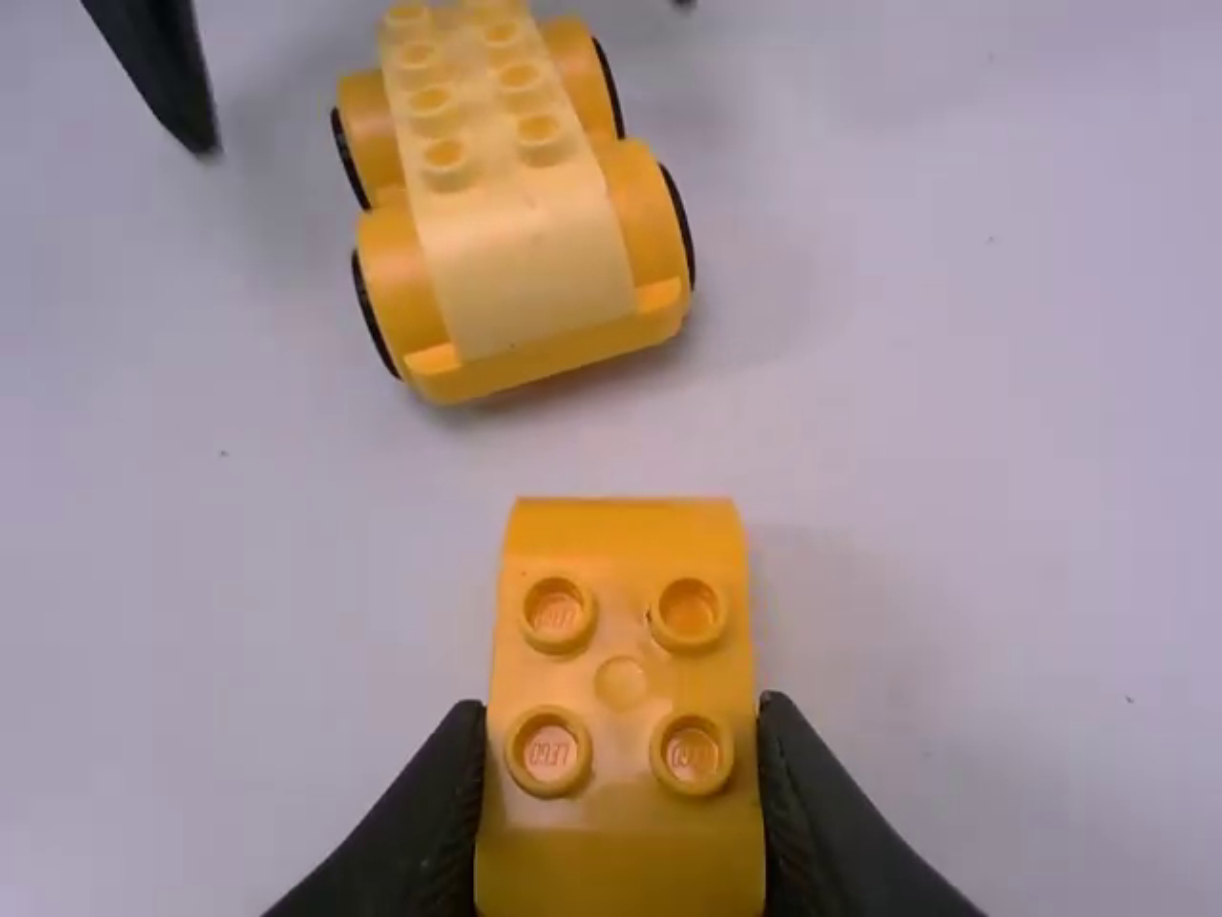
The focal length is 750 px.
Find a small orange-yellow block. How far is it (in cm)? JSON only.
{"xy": [621, 788], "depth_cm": 8.3}
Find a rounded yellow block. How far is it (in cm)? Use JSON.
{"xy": [363, 123], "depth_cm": 15.4}
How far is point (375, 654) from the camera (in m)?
0.127
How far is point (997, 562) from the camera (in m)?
0.124
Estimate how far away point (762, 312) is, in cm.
15.8
